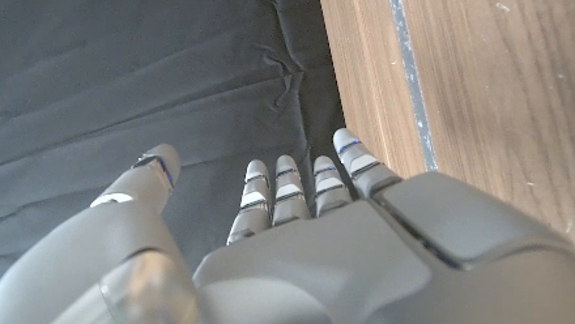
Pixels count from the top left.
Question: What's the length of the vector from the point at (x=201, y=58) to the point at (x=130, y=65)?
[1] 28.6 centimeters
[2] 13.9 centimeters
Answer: 2

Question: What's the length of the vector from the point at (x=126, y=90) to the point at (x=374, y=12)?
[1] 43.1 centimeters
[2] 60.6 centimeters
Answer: 1

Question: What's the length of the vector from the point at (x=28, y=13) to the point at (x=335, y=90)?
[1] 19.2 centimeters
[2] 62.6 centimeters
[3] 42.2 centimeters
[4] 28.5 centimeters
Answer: 2

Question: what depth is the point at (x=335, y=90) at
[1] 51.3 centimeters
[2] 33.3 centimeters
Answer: 1

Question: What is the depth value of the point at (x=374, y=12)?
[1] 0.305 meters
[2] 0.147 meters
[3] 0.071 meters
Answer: 1

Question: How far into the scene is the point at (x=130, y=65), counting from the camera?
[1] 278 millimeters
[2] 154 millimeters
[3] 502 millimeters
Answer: 3

